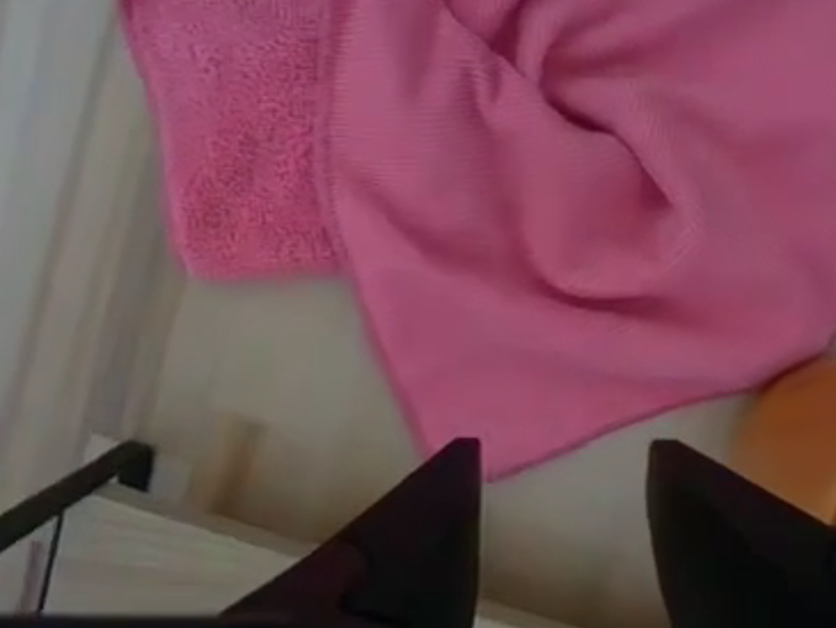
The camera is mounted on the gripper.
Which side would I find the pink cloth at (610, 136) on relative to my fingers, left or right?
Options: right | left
right
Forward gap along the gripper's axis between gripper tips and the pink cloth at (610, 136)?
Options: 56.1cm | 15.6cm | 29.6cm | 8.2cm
15.6cm
